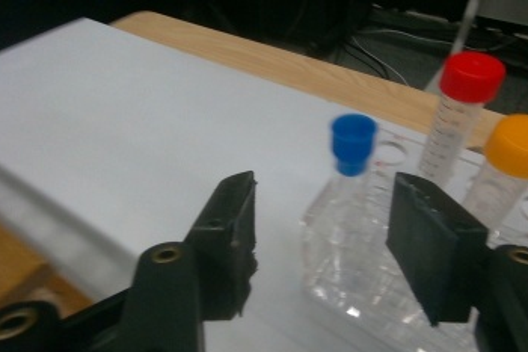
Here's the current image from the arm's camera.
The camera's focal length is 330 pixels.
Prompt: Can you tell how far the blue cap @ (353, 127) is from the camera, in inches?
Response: 5

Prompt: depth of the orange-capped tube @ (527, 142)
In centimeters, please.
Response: 10

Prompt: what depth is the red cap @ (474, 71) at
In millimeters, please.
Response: 119

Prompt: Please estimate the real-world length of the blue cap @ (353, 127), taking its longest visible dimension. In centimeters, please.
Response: 2

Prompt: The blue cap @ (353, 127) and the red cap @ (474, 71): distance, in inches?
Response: 2

